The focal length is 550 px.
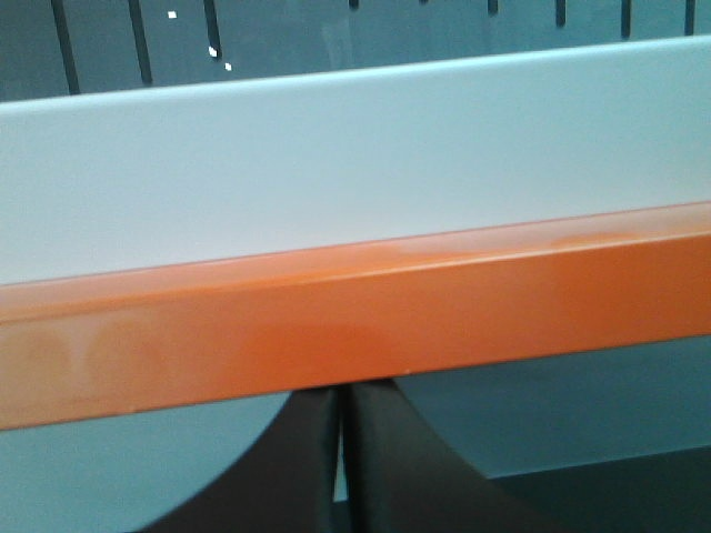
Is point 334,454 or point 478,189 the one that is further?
point 478,189

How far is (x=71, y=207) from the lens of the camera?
0.13m

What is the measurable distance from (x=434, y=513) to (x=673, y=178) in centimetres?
12.1

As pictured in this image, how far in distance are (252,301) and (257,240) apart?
0.04 meters

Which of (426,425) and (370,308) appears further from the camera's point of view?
(370,308)

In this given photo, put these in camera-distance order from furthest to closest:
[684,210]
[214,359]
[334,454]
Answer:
[684,210] → [214,359] → [334,454]

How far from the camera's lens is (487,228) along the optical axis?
0.14 meters

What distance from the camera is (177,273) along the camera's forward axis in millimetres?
123

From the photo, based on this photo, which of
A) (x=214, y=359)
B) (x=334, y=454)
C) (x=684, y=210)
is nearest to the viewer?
(x=334, y=454)

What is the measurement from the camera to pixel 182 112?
12.9 centimetres

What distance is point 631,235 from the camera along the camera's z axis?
11.2cm

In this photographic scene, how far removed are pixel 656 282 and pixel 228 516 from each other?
3.63 inches

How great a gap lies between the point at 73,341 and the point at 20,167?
0.05 metres

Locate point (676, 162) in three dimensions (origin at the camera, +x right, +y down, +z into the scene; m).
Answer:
(0.086, -0.021, 0.143)

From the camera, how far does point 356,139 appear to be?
0.13 meters

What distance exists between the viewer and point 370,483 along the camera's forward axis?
7.2 cm

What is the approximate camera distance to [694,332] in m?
0.11

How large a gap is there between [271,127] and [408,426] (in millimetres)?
79

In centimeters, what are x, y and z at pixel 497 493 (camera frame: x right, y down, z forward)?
(1.8, 3.0, 6.5)

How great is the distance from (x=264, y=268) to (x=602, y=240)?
0.07m

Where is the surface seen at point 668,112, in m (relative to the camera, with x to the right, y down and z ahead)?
(0.084, -0.033, 0.141)

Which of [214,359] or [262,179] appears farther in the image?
[262,179]

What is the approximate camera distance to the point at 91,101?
0.419ft
